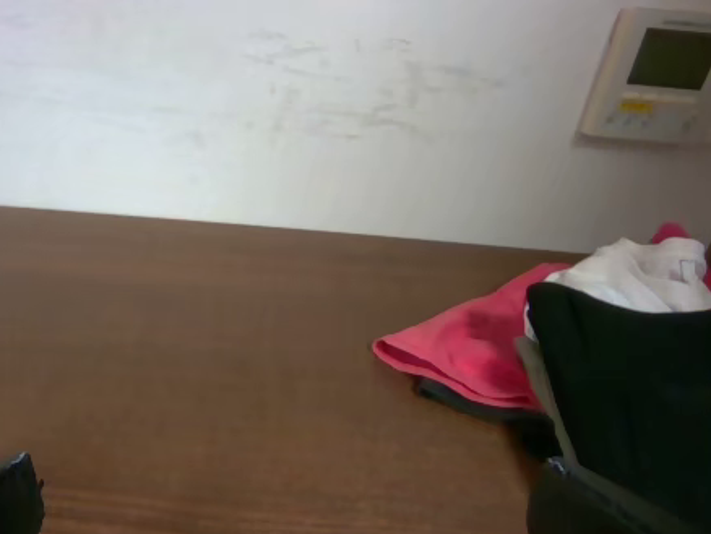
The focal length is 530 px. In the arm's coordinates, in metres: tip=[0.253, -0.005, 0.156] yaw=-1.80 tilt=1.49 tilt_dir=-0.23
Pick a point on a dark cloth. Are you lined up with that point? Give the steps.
Dark cloth: at (680, 383)
Going straight down, the gripper lands: below the image
Gap right in the image ≈ 0.283 m
Gap up in the image ≈ 0.219 m
Image right, in the arm's axes = (cos(yaw), sin(yaw)) = (cos(-1.80), sin(-1.80)) = (-0.227, -0.974)
Image up, in the arm's axes = (-sin(yaw), cos(yaw)) = (0.974, -0.227)
Move = gap right · image right + gap up · image up = 0.283 · (-0.227, -0.974) + 0.219 · (0.974, -0.227) = (0.149, -0.325) m
Target = tip + move = (0.253, -0.005) + (0.149, -0.325) = (0.402, -0.330) m
Distance to move = √(0.149² + (-0.325)²) = 0.358 m
Lined up (within 0.02 m)? 0.358 ≥ 0.02, so no
